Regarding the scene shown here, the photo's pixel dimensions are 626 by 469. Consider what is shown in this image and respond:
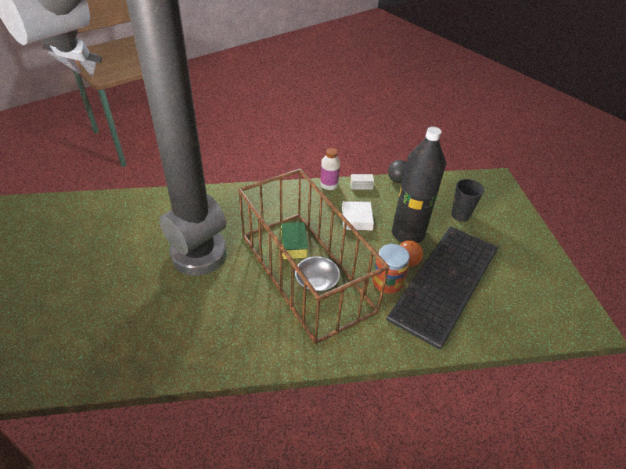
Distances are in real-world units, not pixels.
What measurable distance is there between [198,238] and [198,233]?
0.043 ft

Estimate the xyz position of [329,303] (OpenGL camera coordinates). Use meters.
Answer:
(0.038, -0.157, -1.077)

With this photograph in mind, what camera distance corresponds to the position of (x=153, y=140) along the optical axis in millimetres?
2632

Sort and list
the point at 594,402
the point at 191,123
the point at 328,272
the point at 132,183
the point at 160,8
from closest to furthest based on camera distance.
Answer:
the point at 160,8 < the point at 191,123 < the point at 328,272 < the point at 594,402 < the point at 132,183

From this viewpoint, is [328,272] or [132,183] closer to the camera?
[328,272]

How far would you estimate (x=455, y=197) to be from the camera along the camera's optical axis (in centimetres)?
125.0

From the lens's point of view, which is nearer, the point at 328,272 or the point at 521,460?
the point at 328,272

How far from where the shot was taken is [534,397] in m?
1.642

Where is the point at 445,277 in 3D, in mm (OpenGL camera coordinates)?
(313, -103, -1125)

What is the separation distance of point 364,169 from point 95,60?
5.611 feet

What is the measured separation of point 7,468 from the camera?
1.363 metres

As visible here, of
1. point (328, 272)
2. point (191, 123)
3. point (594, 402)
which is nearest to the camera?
point (191, 123)

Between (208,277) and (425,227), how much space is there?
544mm

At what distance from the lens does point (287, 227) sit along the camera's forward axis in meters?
1.192

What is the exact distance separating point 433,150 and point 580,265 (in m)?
1.426

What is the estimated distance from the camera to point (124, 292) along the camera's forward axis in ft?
3.530

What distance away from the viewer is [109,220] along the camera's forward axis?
1237 millimetres

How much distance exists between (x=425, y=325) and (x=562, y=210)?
1.676 m

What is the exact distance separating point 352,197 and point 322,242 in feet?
0.688

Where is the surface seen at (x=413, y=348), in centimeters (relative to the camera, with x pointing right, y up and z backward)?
(21.2, -24.0, -100.3)

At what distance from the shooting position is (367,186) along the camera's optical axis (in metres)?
1.358

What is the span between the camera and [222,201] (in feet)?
4.291
